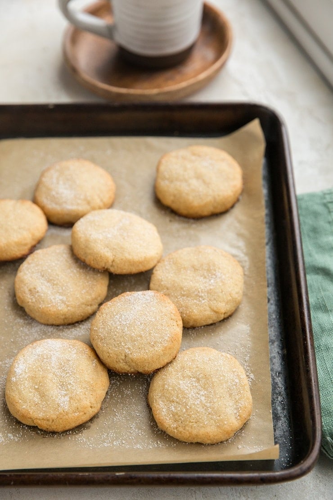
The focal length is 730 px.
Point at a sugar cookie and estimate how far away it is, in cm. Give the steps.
Location: (200, 396)
Endpoints: (147, 400), (249, 393)
Apparent span = √((249 − 147)² + (400 − 393)²) = 102 px
Actual span ≈ 7.2 cm
Distance from the camera = focal length × actual span ÷ apparent span = 730 × 7.2 ÷ 102 = 51.5 cm
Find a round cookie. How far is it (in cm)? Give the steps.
Location: (56, 384)
Endpoints: (6, 395), (106, 372)
Apparent span = √((106 − 6)² + (395 − 372)²) = 103 px
Actual span ≈ 7.3 cm
Distance from the camera = focal length × actual span ÷ apparent span = 730 × 7.3 ÷ 103 = 51.7 cm
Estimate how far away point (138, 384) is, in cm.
53.7
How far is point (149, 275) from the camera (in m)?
0.595
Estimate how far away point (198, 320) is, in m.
0.557
